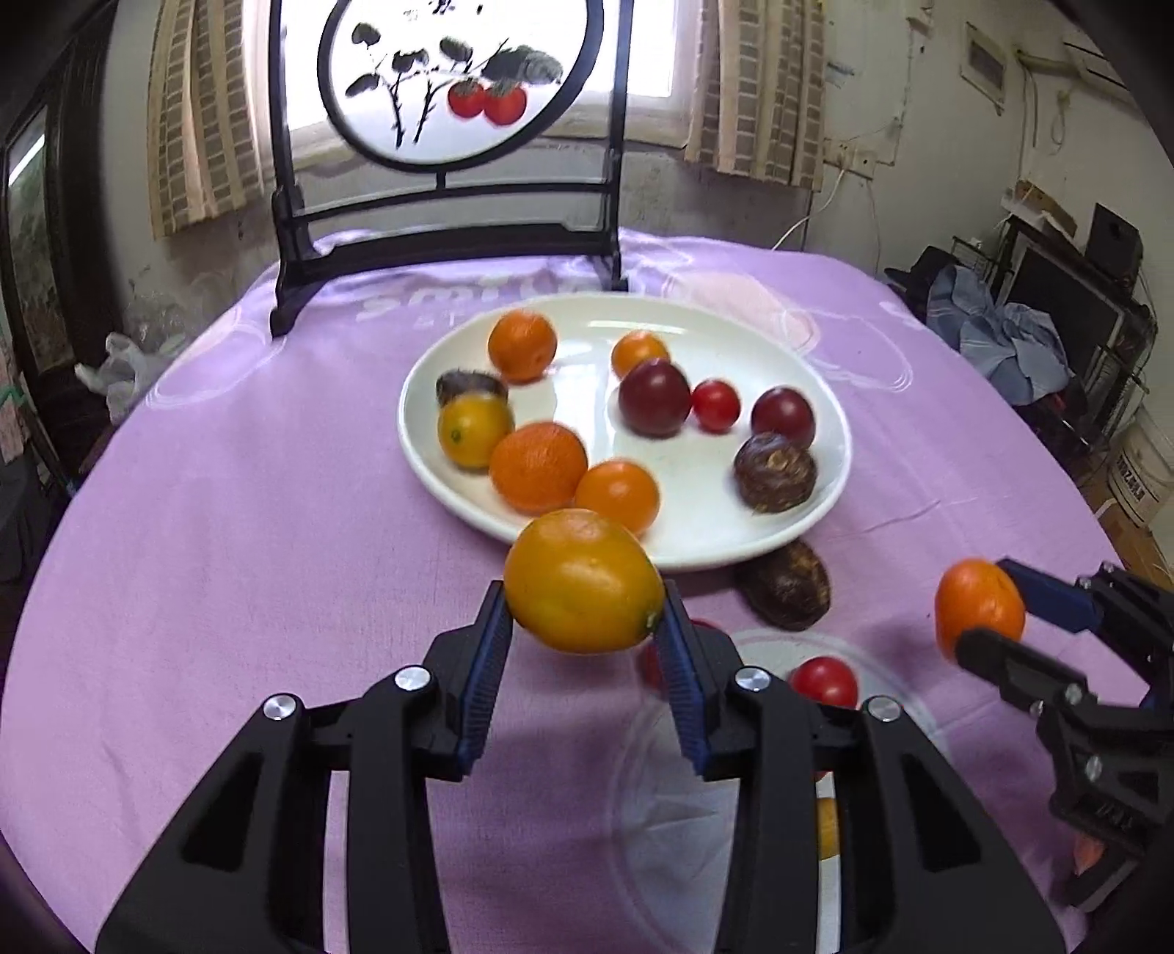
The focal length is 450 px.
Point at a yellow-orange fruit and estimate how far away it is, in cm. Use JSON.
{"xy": [582, 580], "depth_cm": 10.0}
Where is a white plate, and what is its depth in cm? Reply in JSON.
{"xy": [825, 398], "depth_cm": 24.5}
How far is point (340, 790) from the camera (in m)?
0.122
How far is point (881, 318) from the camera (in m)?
0.422
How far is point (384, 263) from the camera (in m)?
0.400
